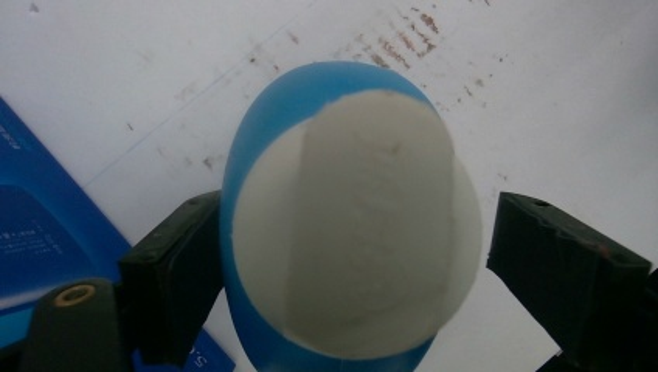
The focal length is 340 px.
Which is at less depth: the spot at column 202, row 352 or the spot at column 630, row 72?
It's the spot at column 202, row 352.
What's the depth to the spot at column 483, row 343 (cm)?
The depth is 23.5cm.
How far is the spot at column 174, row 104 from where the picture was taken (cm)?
The spot at column 174, row 104 sits about 22.8cm away.
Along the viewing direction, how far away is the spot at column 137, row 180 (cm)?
Close to 22.7cm.
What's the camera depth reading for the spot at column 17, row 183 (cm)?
Estimated at 18.0cm.
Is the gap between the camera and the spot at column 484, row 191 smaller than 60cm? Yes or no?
Yes
